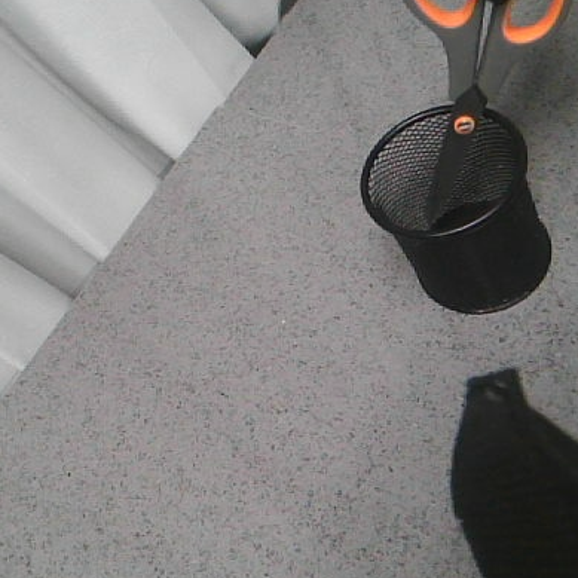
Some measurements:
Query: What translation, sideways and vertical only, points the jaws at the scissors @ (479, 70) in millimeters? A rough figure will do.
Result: right 133 mm, up 13 mm
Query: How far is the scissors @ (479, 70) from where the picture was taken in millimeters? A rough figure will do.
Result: 376 mm
